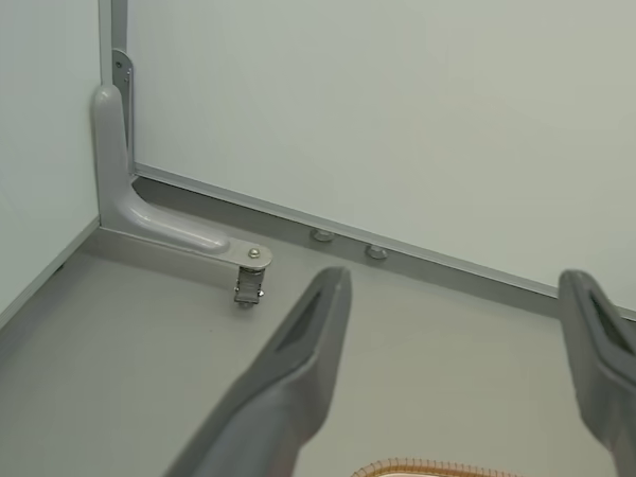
depth to the spot at pixel x=280, y=222: 38.6 in
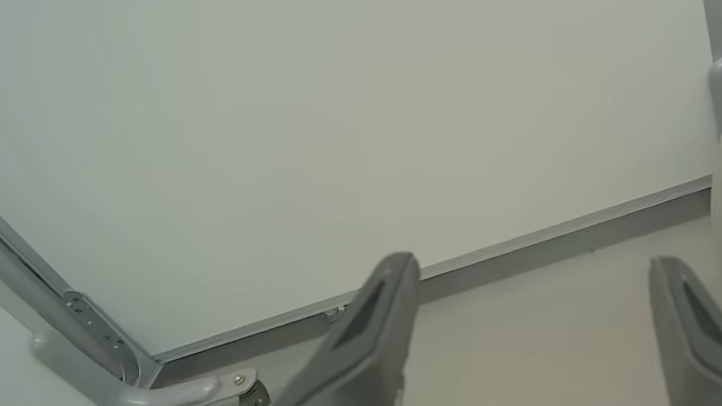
depth to the spot at pixel x=361, y=177: 33.5 in
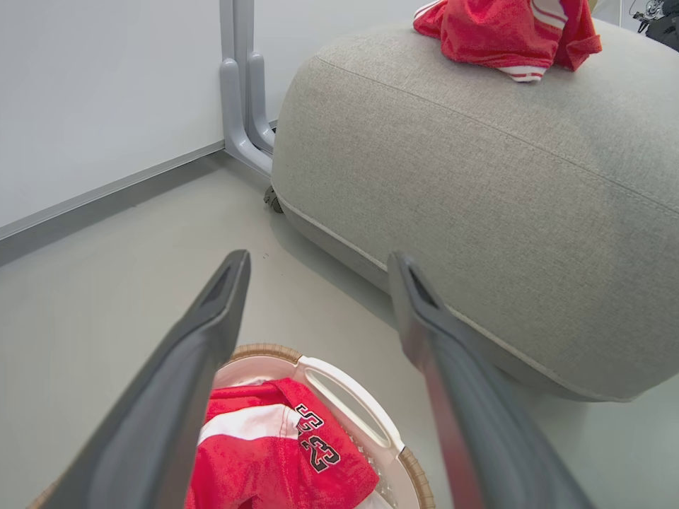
depth to the lettered garment seen at x=273, y=453: 11.3 in
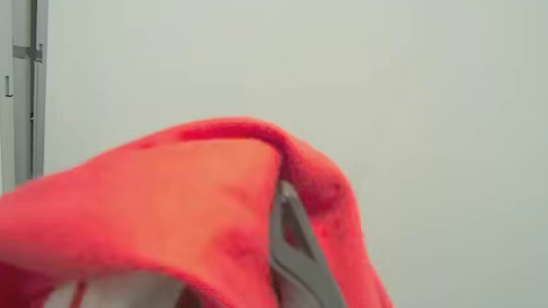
depth to the spot at pixel x=300, y=303: 2.9 in
